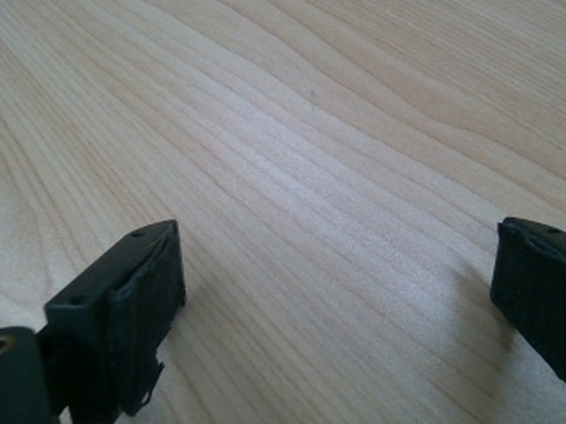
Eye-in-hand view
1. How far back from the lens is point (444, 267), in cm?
The estimated depth of point (444, 267) from the camera is 10.6 cm.
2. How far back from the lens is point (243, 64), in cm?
The estimated depth of point (243, 64) from the camera is 14.7 cm.
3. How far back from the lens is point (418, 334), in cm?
The estimated depth of point (418, 334) from the camera is 9.7 cm.
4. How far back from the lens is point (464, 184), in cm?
The estimated depth of point (464, 184) from the camera is 11.8 cm.
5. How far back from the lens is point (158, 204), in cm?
The estimated depth of point (158, 204) from the camera is 11.9 cm.
